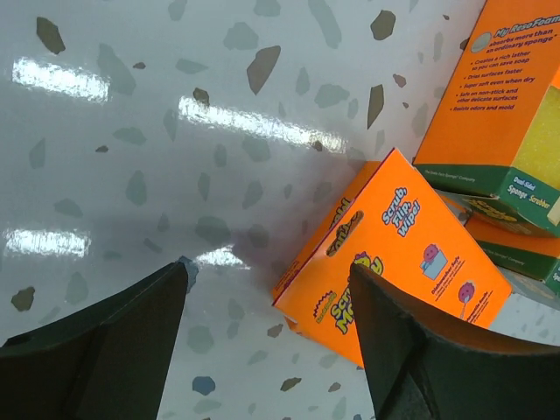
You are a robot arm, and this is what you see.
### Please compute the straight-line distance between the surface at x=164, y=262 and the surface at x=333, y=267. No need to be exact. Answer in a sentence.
The distance is about 9 centimetres.

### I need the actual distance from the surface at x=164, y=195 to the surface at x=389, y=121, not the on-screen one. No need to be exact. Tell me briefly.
Straight line: 14 centimetres.

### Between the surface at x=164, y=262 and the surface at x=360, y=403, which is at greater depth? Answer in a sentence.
The surface at x=360, y=403 is deeper.

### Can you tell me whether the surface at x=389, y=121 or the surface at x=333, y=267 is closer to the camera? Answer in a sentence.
I'd say the surface at x=333, y=267.

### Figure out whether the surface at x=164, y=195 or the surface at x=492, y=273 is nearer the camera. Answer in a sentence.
The surface at x=164, y=195 is closer.

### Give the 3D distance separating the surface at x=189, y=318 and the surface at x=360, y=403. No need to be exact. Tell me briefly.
Somewhere around 16 centimetres.

